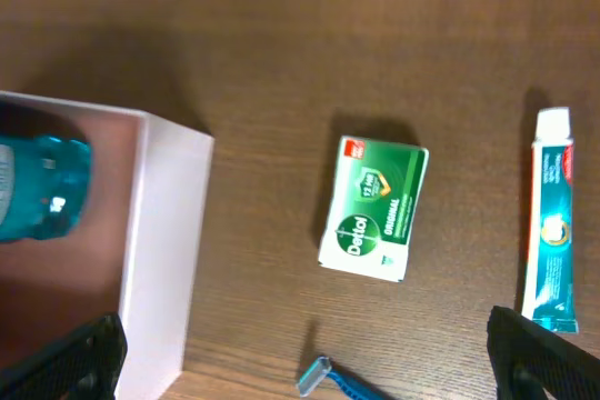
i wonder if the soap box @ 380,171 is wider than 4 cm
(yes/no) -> yes
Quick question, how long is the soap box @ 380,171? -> roughly 8.7 cm
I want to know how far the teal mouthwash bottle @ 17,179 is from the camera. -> roughly 21.9 cm
